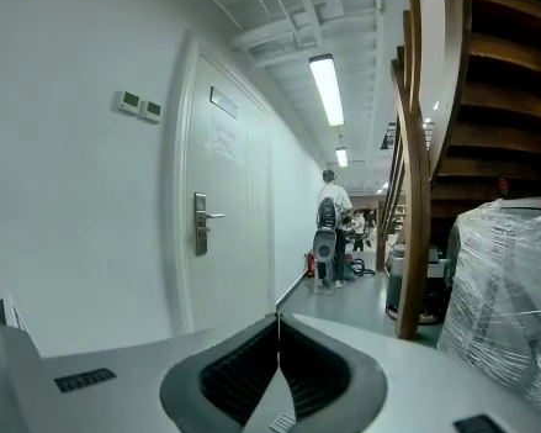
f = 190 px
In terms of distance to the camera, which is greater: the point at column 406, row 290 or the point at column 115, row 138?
The point at column 406, row 290.
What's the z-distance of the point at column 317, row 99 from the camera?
Roughly 2.60 metres.
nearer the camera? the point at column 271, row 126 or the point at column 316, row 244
The point at column 271, row 126.
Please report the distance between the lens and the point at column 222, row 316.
Roughly 1.31 metres.
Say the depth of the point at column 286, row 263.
Roughly 2.54 metres.
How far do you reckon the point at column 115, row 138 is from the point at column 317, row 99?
Roughly 2.82 metres.
